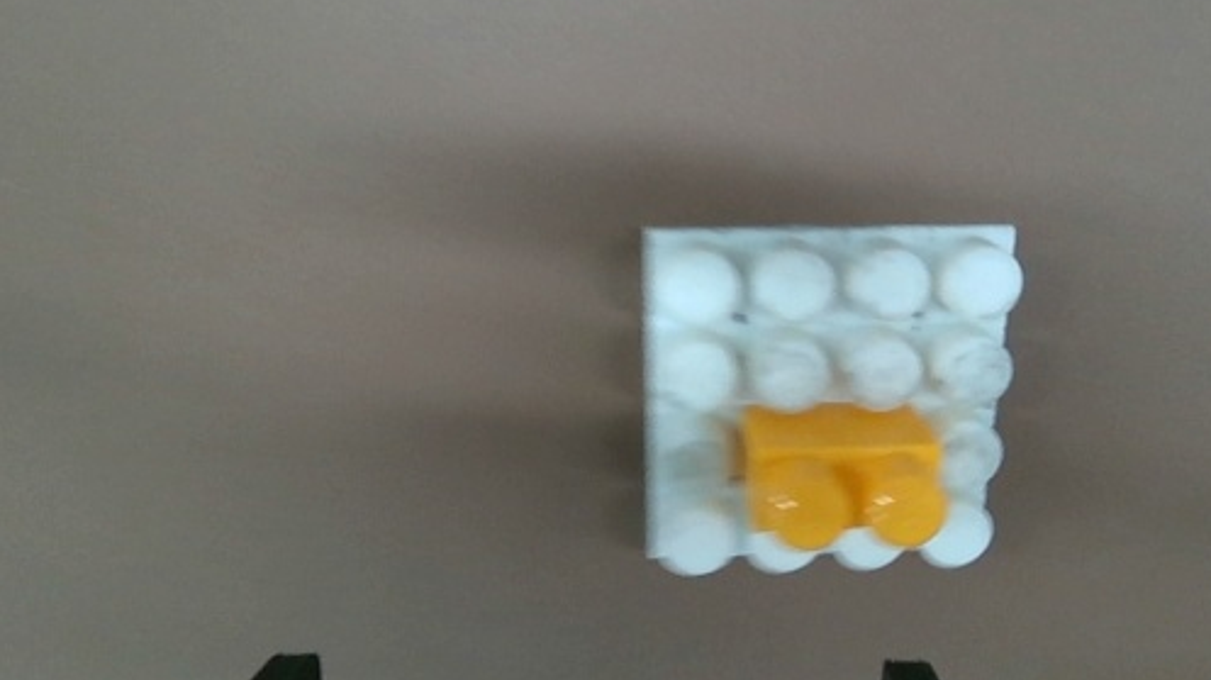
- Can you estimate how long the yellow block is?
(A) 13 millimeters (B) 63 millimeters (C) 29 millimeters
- (B) 63 millimeters
